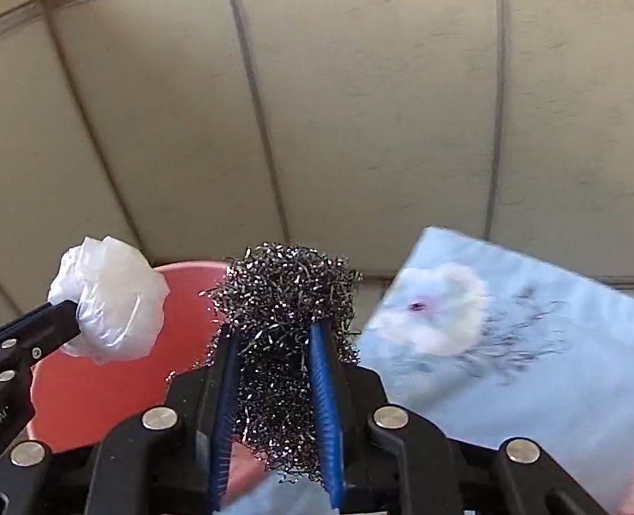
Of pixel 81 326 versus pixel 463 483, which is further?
pixel 81 326

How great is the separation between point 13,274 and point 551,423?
30.93 inches

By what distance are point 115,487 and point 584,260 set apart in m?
0.930

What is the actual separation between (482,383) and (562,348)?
0.216 feet

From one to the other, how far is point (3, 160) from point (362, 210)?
0.657 m

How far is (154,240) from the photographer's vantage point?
994mm

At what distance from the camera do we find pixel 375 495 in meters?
0.072

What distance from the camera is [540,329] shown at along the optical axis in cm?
28.1

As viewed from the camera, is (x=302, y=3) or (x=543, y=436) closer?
(x=543, y=436)

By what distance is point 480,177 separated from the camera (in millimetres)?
711

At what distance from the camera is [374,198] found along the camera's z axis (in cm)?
79.0

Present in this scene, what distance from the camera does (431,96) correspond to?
24.86 inches

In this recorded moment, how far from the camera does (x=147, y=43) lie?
2.119 feet

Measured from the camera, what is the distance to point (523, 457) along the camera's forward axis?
73 millimetres

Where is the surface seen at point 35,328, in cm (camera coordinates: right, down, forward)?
(-12.6, 3.5, 16.7)

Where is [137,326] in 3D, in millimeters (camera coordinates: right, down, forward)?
(-86, 35, 199)

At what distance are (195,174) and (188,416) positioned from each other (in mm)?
796

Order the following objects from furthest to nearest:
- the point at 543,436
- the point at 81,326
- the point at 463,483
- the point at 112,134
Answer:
the point at 112,134
the point at 543,436
the point at 81,326
the point at 463,483

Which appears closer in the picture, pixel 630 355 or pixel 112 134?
pixel 630 355

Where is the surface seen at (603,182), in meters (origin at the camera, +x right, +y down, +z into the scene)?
(0.518, -0.121, 0.658)

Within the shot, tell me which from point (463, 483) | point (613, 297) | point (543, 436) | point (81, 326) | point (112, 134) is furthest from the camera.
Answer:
point (112, 134)

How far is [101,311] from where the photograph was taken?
0.189 meters

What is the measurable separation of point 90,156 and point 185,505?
0.901 metres
